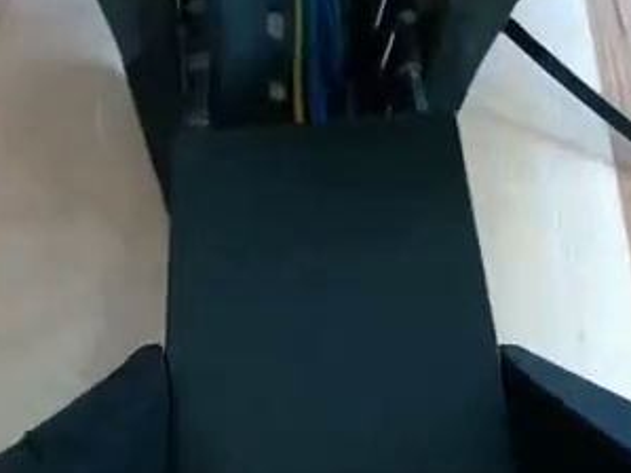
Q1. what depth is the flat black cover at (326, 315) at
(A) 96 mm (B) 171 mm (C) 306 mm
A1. A

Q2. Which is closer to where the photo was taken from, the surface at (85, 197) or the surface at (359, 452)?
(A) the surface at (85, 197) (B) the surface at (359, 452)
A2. B

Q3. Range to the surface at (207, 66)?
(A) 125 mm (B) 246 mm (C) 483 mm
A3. A

